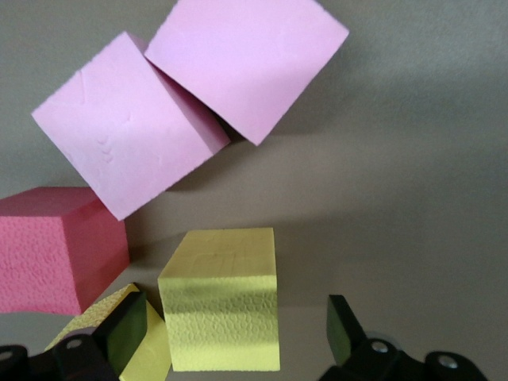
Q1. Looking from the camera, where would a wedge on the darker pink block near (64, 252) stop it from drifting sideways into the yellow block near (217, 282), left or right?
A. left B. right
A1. B

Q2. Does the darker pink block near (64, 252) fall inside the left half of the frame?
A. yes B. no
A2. A

